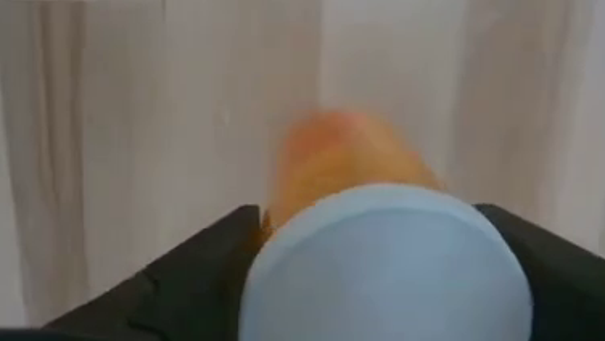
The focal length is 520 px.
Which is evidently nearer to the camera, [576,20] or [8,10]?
[8,10]

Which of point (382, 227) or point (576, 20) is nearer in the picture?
point (382, 227)

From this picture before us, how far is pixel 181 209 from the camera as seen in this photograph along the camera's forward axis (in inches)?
6.53

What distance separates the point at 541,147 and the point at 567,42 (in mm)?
36

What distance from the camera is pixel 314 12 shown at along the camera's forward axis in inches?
5.95

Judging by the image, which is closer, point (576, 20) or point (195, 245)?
point (195, 245)

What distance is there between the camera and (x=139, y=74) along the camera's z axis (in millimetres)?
150

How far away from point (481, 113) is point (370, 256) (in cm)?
10.5

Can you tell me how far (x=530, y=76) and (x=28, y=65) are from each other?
15.4cm

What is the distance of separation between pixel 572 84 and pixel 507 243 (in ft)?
0.371

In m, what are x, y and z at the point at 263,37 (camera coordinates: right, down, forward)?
(-0.011, -0.039, 0.152)

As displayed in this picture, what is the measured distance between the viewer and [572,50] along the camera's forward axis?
0.554 ft

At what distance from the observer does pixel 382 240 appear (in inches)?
3.31

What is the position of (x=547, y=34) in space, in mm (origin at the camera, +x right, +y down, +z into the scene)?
(80, -45, 166)

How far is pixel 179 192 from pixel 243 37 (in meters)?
0.052

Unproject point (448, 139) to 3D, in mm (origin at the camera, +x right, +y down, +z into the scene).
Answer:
(49, -11, 172)

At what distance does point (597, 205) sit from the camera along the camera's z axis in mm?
191

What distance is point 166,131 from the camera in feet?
0.514

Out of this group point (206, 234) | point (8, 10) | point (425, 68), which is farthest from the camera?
point (425, 68)

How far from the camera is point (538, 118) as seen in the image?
0.176 m

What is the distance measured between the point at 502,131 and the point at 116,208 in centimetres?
12.8

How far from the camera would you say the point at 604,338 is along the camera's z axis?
0.065m

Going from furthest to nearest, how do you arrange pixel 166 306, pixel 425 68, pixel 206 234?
1. pixel 425 68
2. pixel 206 234
3. pixel 166 306
